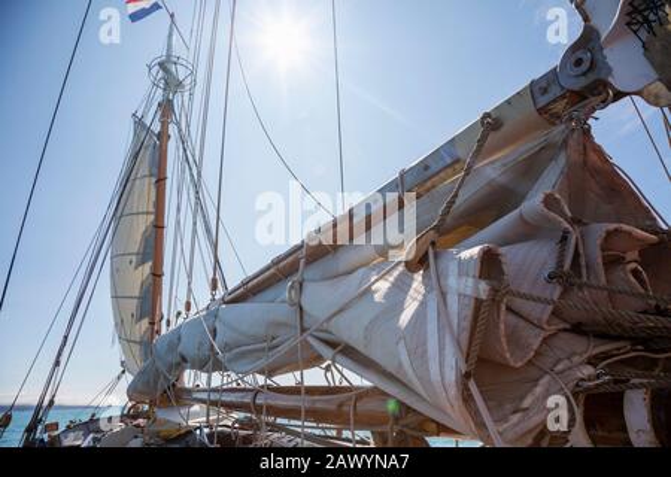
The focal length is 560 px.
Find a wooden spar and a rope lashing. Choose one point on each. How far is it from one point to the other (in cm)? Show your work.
Wooden spar: pixel (413, 181), depth ≈ 420.3 cm
Rope lashing: pixel (451, 200), depth ≈ 298.4 cm
Offset in the image plane ≈ 22.9 cm
Depth offset = 420.3 - 298.4 = 121.9 cm
Straight-line distance = √(offset in the image plane² + depth offset²) = √(22.9² + 121.9²) = 124.0 cm
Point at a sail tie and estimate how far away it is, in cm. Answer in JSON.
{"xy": [461, 355], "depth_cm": 262.1}
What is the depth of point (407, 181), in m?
4.233
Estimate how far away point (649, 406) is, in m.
2.495
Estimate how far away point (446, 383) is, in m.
2.678
